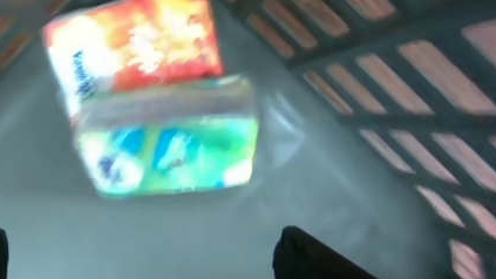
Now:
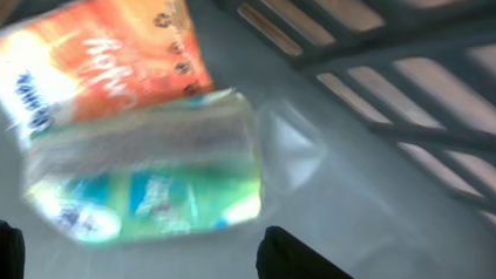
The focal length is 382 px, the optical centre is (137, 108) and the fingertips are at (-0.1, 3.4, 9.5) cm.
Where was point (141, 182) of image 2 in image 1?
[166, 138]
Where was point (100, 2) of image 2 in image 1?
[146, 1]
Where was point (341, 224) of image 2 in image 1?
[311, 196]
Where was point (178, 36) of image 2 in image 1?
[202, 33]
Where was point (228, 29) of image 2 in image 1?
[237, 34]
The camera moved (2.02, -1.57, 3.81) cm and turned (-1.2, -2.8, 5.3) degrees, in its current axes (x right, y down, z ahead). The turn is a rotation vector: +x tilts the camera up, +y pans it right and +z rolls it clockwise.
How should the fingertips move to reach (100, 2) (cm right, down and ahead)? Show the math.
Same point in image 1: (146, 1)
Lens distortion: small
Without the rotation = (146, 1) rotated by (1.2, 2.8, -5.3) degrees = (154, -9)
Parallax in x = 154 - 100 = 54 px
Pixels from centre = 154 - 137 = 17 px
Depth = (focal length × move right - pixels from centre × move ahead) / parallax = (382 × 2.02 - 17 × 3.81) / 54 = (771.64 - 64.77) / 54 = 706.87 / 54 = 13.1 cm
Right of the camera = (x - centre x) × depth / focal length = (100 - 137) × 13.1 / 382 = -1.3 cm
Down from the camera = (y - centre y) × depth / focal length = (2 - 108) × 13.1 / 382 = -3.6 cm
Offset = (right, down, depth) - fingertips = (-1.3, -3.6, 13.1) - (-0.1, 3.4, 9.5) = (-1.2, -7.0, 3.6) cm
Between the fingers? no
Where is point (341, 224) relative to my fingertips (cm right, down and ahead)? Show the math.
Same point in image 1: (311, 196)
Lens distortion: small
Without the rotation = (311, 196) rotated by (1.2, 2.8, -5.3) degrees = (341, 172)
Parallax in y = 172 - 224 = -52 px
Pixels from centre = 172 - 108 = 64 px
Depth = (focal length × move down - pixels from centre × move ahead) / parallax = (382 × (-1.57) - 64 × 3.81) / (-52) = (-599.74 - 243.84) / (-52) = -843.58 / (-52) = 16.2 cm
Right of the camera = (x - centre x) × depth / focal length = (341 - 137) × 16.2 / 382 = 8.7 cm
Down from the camera = (y - centre y) × depth / focal length = (224 - 108) × 16.2 / 382 = 4.9 cm
Offset = (right, down, depth) - fingertips = (8.7, 4.9, 16.2) - (-0.1, 3.4, 9.5) = (8.8, 1.5, 6.7) cm
Between the fingers? no
